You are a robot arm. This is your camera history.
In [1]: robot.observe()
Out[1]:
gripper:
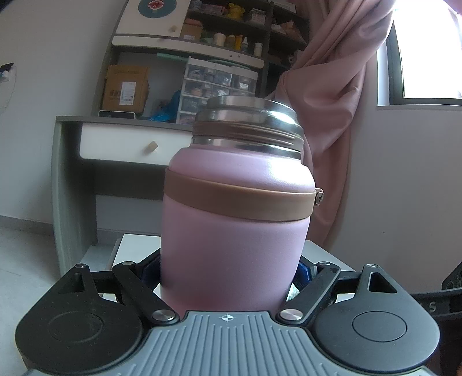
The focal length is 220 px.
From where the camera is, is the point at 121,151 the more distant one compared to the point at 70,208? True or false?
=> false
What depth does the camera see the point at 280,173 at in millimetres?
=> 79 millimeters
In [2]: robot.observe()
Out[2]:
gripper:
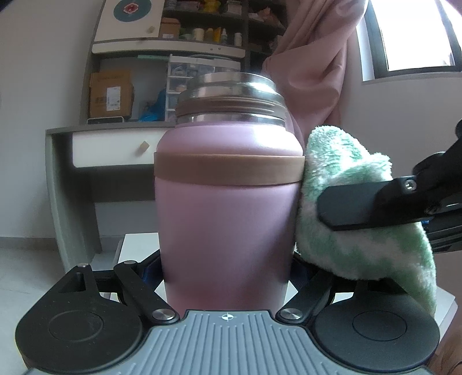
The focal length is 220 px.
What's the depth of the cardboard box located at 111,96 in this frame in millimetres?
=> 944 millimeters
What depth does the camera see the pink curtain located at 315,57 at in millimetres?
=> 745 millimeters
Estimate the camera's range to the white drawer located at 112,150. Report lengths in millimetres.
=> 658 millimeters
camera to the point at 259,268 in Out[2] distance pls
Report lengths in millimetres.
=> 95 millimeters
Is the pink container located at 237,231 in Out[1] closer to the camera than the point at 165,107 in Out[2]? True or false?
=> true
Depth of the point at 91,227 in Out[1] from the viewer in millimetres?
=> 1136 millimeters
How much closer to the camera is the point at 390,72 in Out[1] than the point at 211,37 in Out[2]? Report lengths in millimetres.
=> 357 millimeters
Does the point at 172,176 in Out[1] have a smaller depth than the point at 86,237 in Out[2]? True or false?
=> true
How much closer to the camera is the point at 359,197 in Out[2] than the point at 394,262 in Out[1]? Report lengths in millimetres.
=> 528 millimeters
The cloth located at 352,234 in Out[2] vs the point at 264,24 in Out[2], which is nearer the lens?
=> the cloth located at 352,234 in Out[2]
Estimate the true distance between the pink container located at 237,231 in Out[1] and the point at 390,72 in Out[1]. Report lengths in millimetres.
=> 1135 millimeters
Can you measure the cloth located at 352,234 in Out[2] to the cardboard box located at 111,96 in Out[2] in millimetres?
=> 1254 millimeters
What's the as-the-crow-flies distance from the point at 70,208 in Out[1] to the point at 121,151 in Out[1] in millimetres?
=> 422 millimeters
